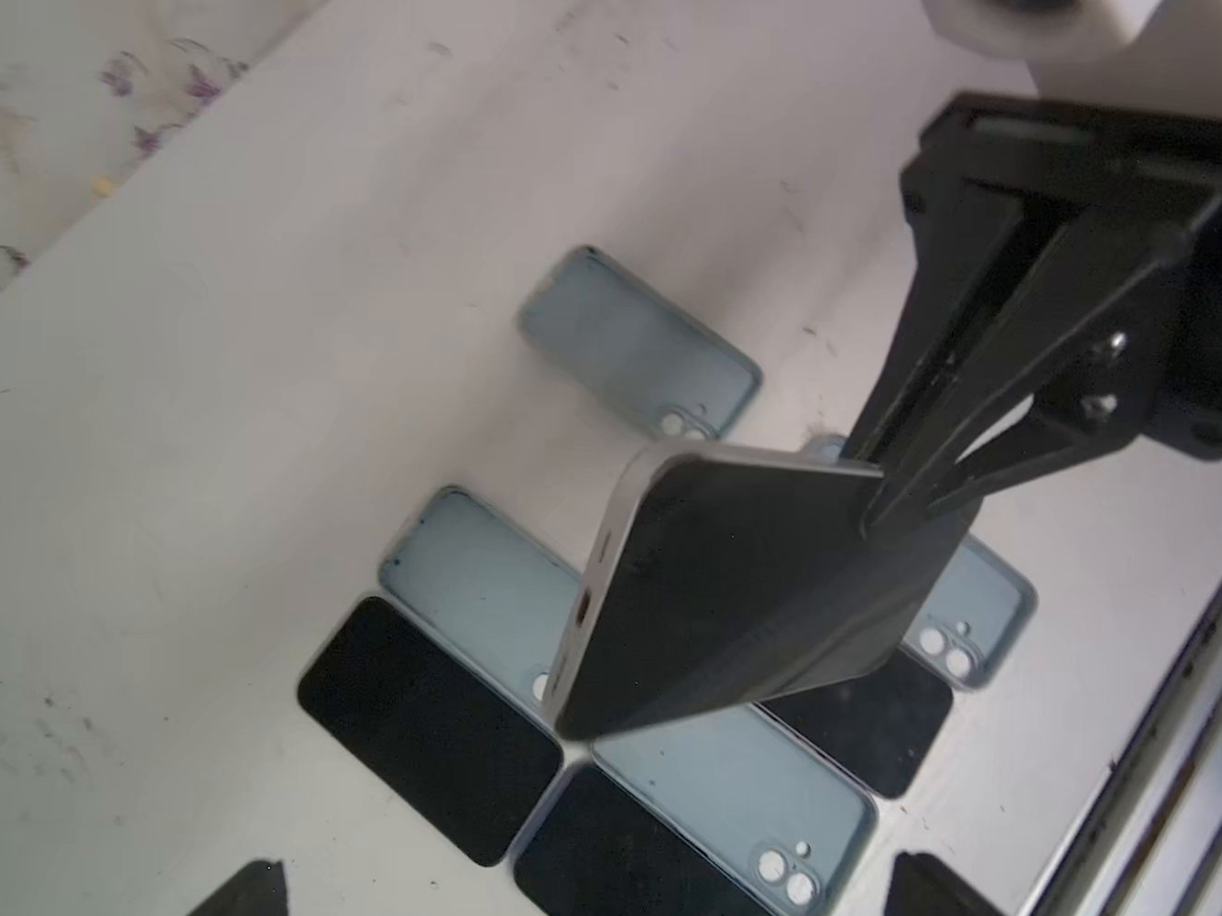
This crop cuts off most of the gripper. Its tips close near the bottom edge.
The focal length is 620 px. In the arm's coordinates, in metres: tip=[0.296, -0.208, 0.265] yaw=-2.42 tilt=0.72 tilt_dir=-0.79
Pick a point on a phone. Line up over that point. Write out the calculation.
Phone: at (733, 587)
Spot straight below the gripper: (607, 765)
Offset right in the image ≈ 0.034 m
Offset up in the image ≈ 0.052 m
Image right, in the arm's axes = (cos(yaw), sin(yaw)) = (cos(-2.42), sin(-2.42)) = (-0.751, -0.661)
Image up, in the arm's axes = (-sin(yaw), cos(yaw)) = (0.661, -0.751)
Move = offset right × image right + offset up × image up = 0.034 × (-0.751, -0.661) + 0.052 × (0.661, -0.751) = (0.009, -0.062) m
Target = tip + move = (0.296, -0.208) + (0.009, -0.062) = (0.305, -0.270) m
Length of the move = √(0.009² + (-0.062)²) = 0.063 m
Lined up before moving (within 0.02 m)? 0.063 ≥ 0.02, so no
